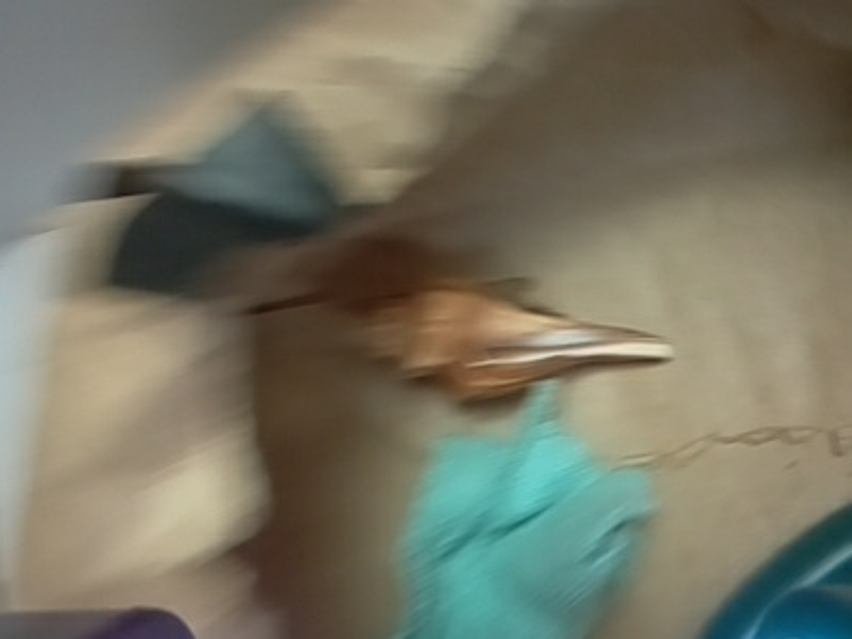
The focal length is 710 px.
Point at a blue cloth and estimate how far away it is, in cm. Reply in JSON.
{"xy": [519, 543], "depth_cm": 17.4}
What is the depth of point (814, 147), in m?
0.20
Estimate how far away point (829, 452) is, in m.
0.19
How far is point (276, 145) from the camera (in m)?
0.10
